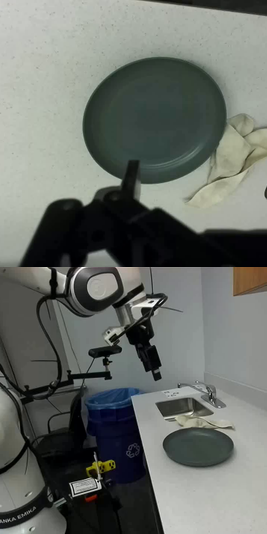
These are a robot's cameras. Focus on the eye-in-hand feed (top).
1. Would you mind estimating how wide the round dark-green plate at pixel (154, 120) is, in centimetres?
25.3 cm
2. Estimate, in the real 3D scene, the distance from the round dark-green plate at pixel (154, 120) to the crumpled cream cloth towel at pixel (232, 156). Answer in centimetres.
16.2 cm
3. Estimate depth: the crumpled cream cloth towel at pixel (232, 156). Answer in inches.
20.3 in
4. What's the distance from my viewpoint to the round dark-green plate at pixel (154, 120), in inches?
19.6 in
